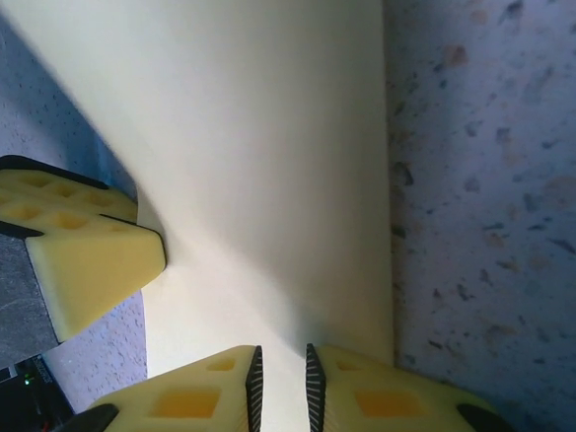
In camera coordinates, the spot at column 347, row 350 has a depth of 86 mm.
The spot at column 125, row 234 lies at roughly 121 mm from the camera.
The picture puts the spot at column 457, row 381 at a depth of 69 mm.
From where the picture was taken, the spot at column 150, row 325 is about 164 mm away.
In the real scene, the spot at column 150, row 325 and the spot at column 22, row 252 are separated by 74 mm, point to point.
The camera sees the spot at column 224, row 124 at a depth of 95 mm.
